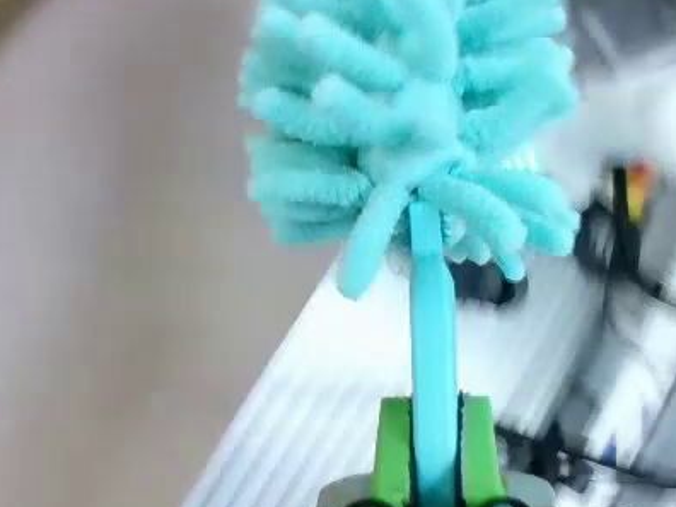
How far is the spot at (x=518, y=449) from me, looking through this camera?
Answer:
867 millimeters
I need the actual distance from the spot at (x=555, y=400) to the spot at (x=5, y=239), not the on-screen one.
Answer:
831 millimeters
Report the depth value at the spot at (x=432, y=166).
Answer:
140 millimeters
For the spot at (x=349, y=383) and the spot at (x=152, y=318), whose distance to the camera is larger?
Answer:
The spot at (x=349, y=383)
